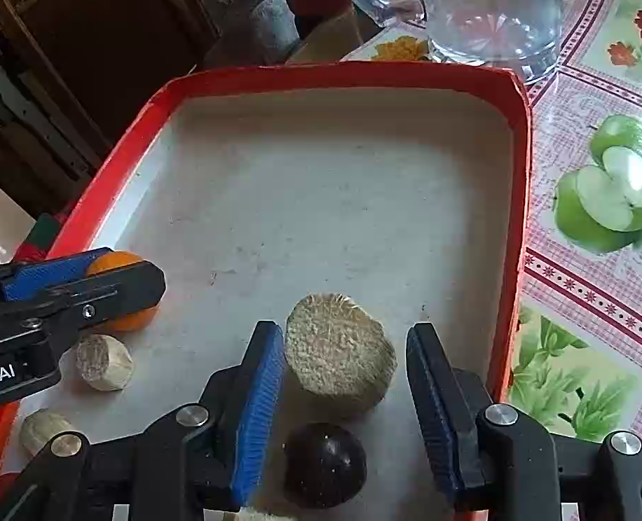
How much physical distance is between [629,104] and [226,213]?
0.708 feet

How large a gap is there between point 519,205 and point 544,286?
3.3cm

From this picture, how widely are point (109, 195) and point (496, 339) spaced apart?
0.666ft

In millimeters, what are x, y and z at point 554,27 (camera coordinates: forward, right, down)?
(176, 121, -119)

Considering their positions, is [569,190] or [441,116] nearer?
[569,190]

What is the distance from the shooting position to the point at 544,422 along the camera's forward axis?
121mm

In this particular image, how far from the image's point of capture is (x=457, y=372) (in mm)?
99

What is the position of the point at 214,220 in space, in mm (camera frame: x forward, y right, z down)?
(206, -52, -19)

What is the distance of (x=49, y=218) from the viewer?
57.6 cm

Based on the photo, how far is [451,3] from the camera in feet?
0.58

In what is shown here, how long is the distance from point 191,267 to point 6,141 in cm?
103.6

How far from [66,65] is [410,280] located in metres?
1.06

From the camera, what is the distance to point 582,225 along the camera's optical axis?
0.494ft

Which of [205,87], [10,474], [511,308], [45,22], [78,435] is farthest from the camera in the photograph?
[45,22]

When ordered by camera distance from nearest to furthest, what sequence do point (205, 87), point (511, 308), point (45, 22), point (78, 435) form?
point (78, 435), point (511, 308), point (205, 87), point (45, 22)

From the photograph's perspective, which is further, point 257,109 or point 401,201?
point 257,109

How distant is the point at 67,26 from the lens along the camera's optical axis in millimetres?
773

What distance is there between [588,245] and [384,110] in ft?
0.37

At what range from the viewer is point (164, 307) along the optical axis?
0.616 ft

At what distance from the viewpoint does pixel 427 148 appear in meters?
0.19

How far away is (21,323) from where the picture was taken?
100 mm

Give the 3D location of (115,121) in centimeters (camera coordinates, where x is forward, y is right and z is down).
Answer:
(100.9, -55.0, -35.6)

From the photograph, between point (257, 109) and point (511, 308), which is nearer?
point (511, 308)
